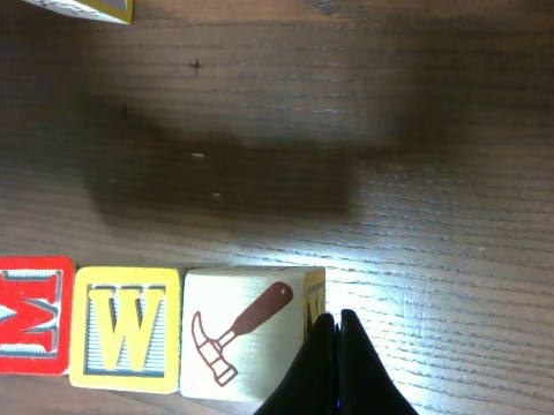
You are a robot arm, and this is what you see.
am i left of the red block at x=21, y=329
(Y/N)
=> N
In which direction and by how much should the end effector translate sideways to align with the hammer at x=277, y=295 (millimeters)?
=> Left: 11 millimeters
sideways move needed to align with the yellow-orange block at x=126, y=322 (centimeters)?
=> Left: 4.7 centimeters
